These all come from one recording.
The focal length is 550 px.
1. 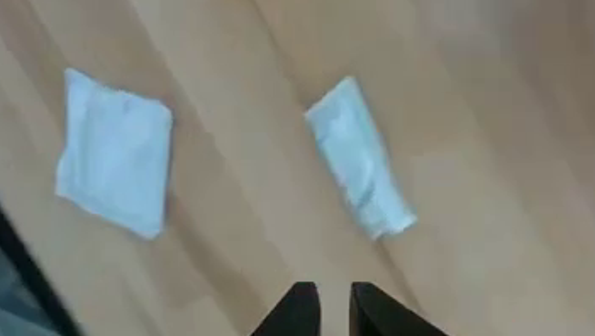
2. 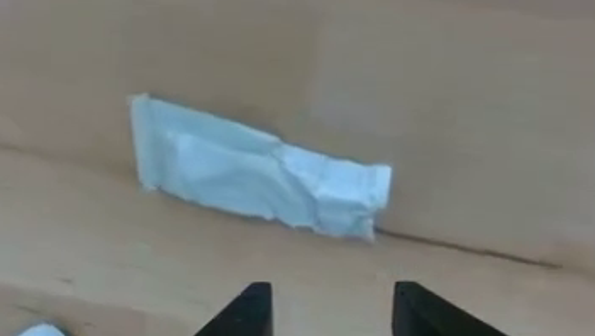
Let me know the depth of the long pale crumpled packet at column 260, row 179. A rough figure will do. That's 118 millimeters.
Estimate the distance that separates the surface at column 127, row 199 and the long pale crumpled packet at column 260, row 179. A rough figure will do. Roughly 35 millimeters.
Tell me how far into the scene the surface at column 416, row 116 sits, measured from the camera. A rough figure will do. Somewhere near 110 millimeters.
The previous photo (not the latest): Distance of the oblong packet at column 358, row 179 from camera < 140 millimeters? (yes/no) no
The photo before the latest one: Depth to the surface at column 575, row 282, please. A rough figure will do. Approximately 173 millimeters.
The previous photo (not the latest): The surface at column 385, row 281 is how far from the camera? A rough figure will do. Maybe 203 millimeters.
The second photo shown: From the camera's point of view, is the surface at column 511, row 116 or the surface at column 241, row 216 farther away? The surface at column 241, row 216 is farther.
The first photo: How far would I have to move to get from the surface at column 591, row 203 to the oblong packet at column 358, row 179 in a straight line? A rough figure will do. They're about 73 millimeters apart.
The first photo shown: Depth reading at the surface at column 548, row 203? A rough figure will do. About 171 millimeters from the camera.
